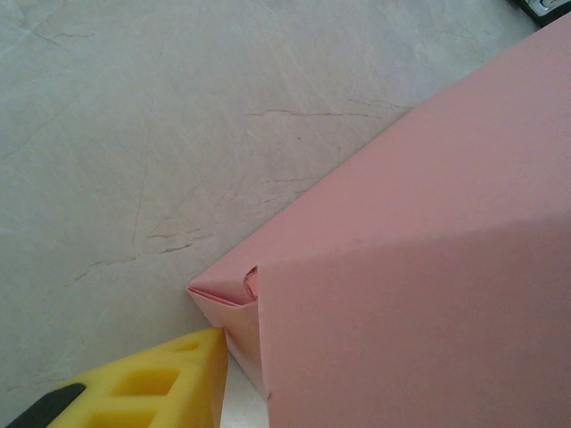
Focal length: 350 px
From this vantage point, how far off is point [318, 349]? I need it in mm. Maybe 61 mm.
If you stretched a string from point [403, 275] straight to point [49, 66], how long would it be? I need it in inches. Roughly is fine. My estimate is 4 in.
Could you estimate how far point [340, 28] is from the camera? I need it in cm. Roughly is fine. Approximately 16 cm.
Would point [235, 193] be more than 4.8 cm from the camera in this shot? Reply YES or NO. YES
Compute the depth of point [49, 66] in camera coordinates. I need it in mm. Around 92 mm.
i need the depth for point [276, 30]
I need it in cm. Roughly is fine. The camera is 14 cm from point [276, 30].
